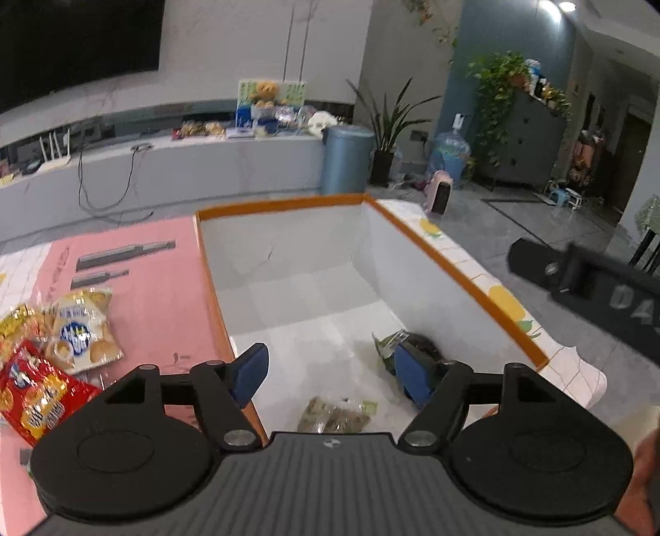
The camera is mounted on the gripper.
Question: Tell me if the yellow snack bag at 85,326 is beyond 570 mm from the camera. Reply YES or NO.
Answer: NO.

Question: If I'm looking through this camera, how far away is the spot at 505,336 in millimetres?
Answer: The spot at 505,336 is at a depth of 223 mm.

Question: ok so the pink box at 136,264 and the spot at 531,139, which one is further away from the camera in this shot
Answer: As for the pink box at 136,264 and the spot at 531,139, the farther away is the spot at 531,139.

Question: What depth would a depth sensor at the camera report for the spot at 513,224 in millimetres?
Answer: From the viewpoint of this photo, the spot at 513,224 is 1806 mm away.

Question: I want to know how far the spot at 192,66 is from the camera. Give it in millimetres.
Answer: The spot at 192,66 is at a depth of 1183 mm.

